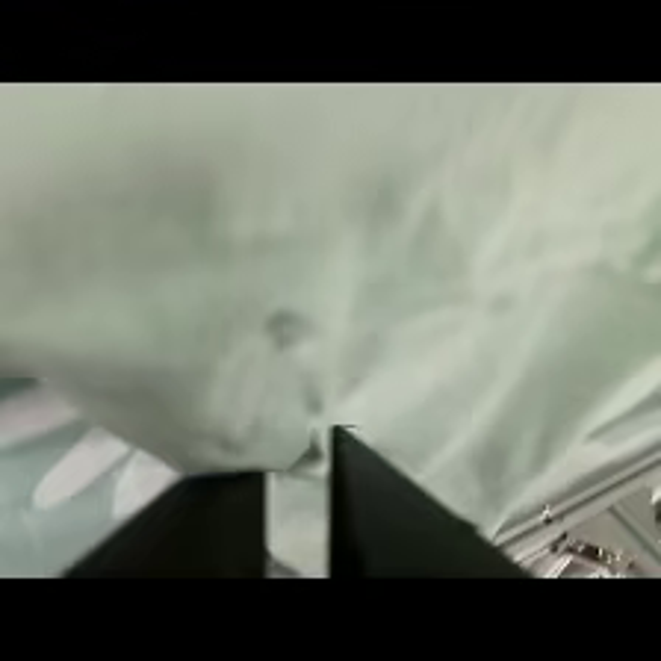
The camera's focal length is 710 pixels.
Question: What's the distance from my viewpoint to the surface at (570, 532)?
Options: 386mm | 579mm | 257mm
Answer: 386mm

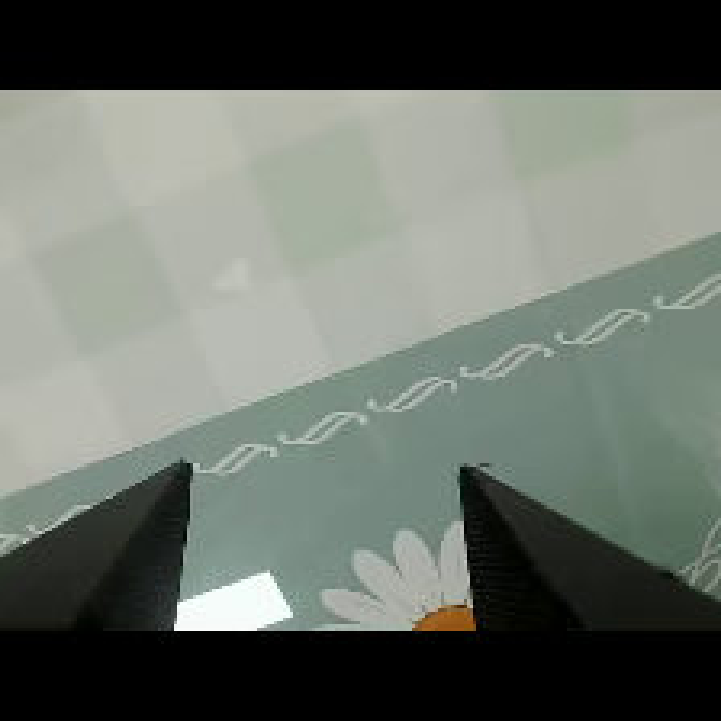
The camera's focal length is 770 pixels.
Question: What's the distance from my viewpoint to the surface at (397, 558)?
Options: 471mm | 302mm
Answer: 302mm

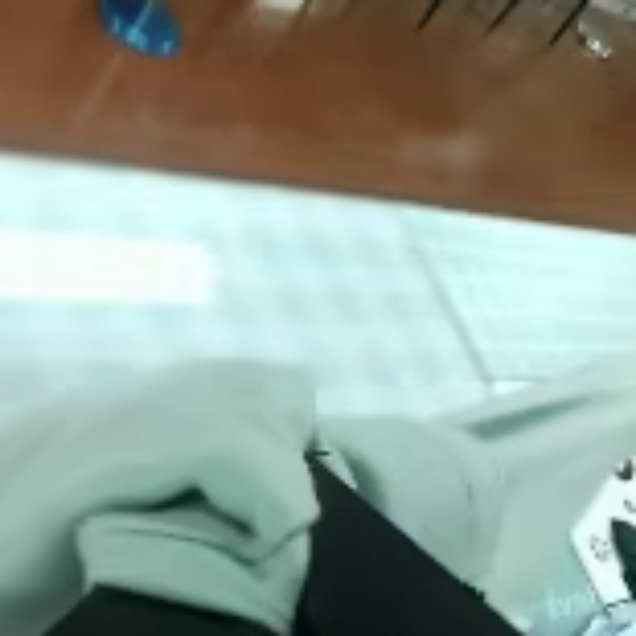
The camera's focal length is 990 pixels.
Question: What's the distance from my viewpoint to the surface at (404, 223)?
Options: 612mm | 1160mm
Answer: 1160mm

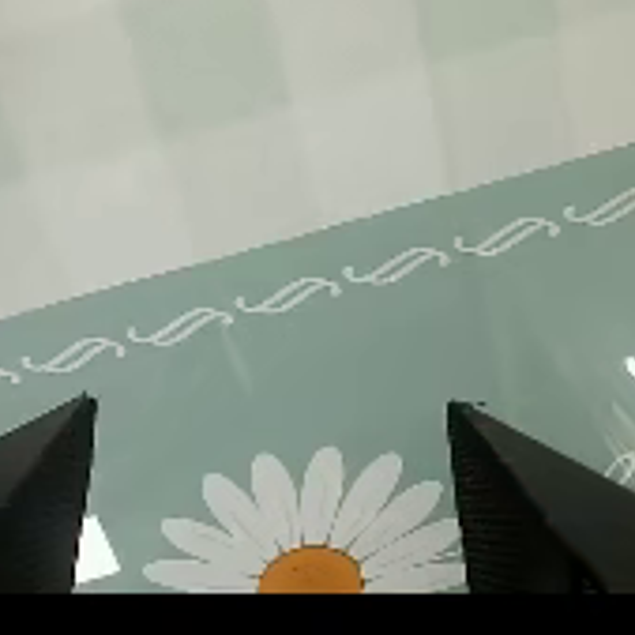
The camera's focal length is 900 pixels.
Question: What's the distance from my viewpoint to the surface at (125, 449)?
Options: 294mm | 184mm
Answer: 294mm

